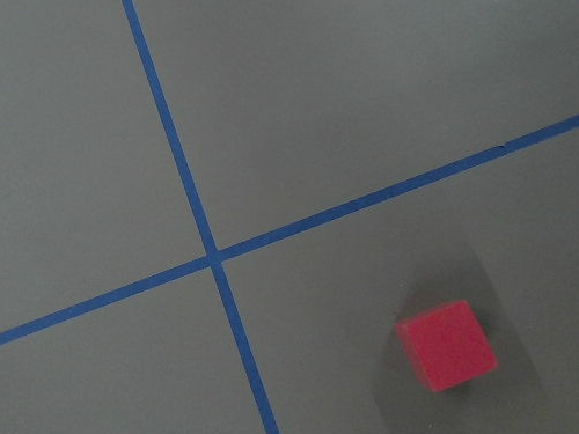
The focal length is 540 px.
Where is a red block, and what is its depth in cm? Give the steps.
Pixel: (444, 340)
Edges: (411, 361), (481, 329)
Size in pixels = sqrt((481 - 411)**2 + (361 - 329)**2) = 77 px
True size ~ 5.4 cm
Depth = focal length * true size / size in pixels = 540 * 5.4 / 77 = 37.9 cm
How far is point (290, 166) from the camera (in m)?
0.481
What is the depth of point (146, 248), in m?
0.477
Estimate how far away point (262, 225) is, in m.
0.471
